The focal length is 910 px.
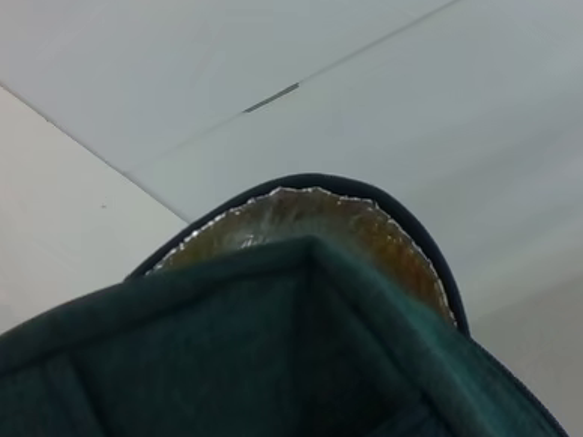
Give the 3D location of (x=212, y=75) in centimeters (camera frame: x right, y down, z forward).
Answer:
(-5.1, -9.2, 59.7)

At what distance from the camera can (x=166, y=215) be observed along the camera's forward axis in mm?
730

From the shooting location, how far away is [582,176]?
1064mm

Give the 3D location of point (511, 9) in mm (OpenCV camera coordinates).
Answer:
(157, -149, 659)

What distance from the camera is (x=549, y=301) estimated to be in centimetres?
154.8

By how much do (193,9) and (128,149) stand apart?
0.143 metres

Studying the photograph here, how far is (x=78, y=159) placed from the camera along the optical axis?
0.597m

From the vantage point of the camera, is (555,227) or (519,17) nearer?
(519,17)

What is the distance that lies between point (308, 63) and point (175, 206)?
18.6 centimetres

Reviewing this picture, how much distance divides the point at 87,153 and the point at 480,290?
889mm

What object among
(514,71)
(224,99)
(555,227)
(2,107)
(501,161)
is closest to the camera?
(2,107)

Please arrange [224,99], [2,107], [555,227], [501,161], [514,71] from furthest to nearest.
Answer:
[555,227], [501,161], [514,71], [224,99], [2,107]

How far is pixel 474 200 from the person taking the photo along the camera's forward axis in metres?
1.002

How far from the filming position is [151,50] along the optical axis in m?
0.549

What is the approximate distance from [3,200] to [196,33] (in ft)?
0.519

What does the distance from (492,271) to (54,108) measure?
2.854 ft

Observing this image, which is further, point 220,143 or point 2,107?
point 220,143

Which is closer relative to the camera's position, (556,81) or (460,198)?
(556,81)

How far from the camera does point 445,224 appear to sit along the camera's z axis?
40.94 inches

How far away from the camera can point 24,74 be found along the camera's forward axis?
1.730 ft

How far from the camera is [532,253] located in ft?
4.251

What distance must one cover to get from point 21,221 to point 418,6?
29.6cm

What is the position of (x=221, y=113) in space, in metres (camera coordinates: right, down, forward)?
(-0.048, -0.073, 0.641)
